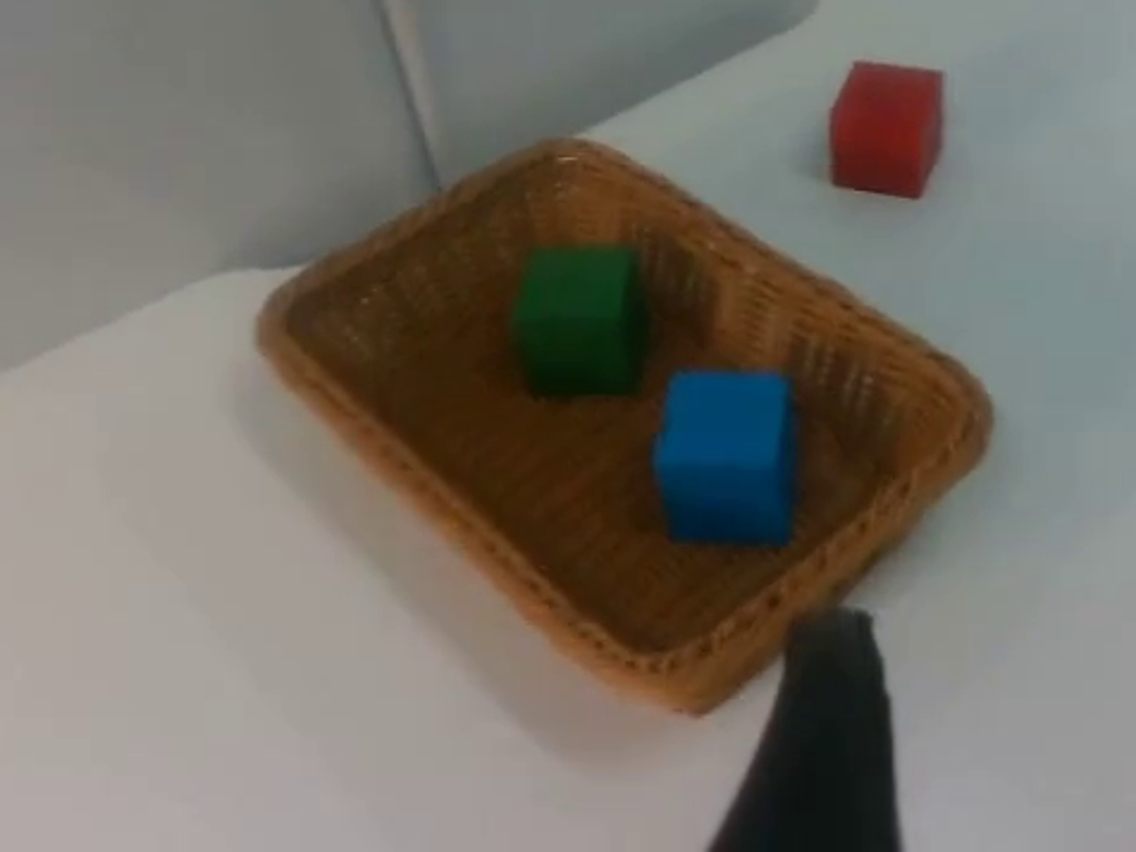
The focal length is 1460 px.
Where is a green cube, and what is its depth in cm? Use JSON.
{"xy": [583, 316], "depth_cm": 63.4}
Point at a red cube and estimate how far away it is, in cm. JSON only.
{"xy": [888, 113], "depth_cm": 74.3}
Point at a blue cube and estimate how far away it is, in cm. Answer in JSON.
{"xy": [726, 452], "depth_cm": 56.7}
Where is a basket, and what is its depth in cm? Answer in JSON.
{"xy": [392, 337], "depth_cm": 69.3}
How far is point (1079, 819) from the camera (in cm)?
51.2
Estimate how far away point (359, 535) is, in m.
0.64
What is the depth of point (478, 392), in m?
0.68
